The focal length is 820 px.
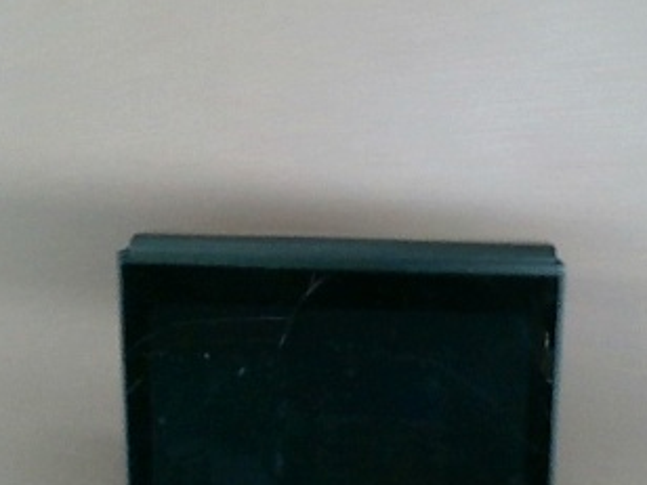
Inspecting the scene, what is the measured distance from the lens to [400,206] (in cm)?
22.5

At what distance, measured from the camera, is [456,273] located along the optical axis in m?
0.129

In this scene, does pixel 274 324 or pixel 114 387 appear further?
pixel 114 387

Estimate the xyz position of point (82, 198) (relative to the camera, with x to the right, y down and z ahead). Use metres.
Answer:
(-0.067, -0.012, 0.236)

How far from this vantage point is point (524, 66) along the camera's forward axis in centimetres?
21.7

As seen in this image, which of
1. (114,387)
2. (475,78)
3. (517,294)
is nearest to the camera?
(517,294)

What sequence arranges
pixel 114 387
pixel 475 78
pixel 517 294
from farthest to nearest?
pixel 114 387
pixel 475 78
pixel 517 294

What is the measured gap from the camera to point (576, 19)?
0.214m

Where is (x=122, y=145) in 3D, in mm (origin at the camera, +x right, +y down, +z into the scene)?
(-56, -27, 233)

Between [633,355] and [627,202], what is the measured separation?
1.69 inches

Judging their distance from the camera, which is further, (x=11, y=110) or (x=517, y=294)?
(x=11, y=110)

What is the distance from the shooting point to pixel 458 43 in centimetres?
21.9

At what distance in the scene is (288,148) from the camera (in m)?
0.227

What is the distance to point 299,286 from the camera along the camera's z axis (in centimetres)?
13.3

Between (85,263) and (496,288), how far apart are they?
14.5 centimetres

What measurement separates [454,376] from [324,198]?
4.09 inches

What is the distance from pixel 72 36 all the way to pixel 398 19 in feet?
0.297

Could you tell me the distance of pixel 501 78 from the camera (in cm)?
21.8

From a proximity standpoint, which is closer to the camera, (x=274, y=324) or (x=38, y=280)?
(x=274, y=324)

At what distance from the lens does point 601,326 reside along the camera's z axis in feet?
0.722

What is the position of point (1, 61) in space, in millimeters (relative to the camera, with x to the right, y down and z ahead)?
(-90, -51, 236)

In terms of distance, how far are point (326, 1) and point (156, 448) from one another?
133 mm

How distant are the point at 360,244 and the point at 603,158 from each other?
0.354 ft
